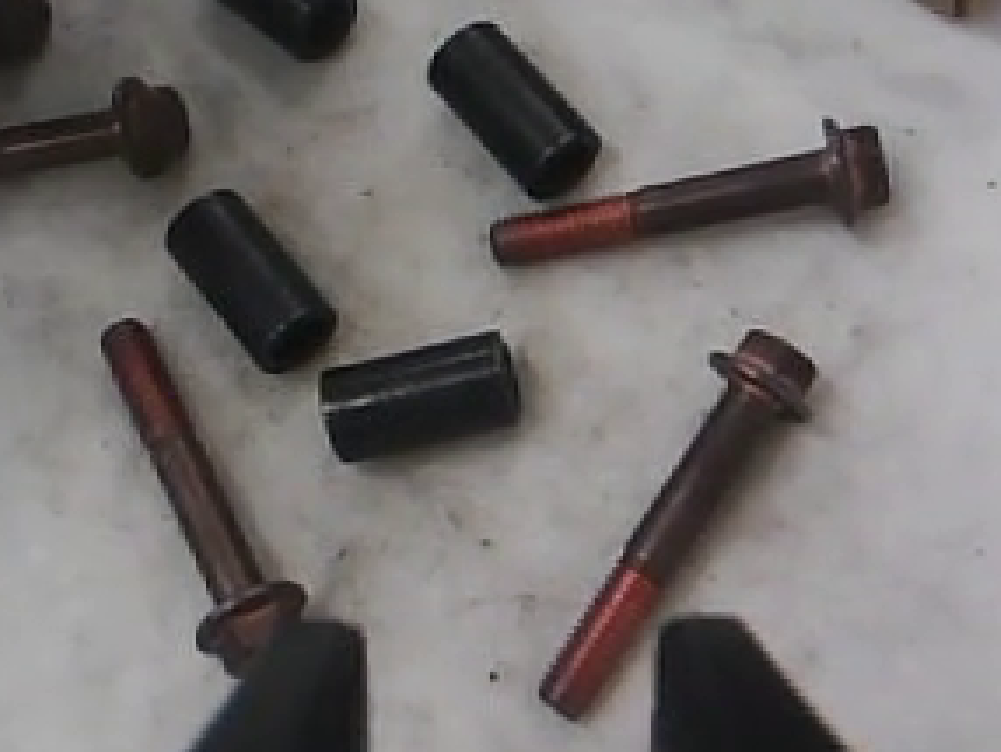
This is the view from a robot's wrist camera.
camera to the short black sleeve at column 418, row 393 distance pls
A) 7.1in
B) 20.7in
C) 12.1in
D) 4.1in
C) 12.1in
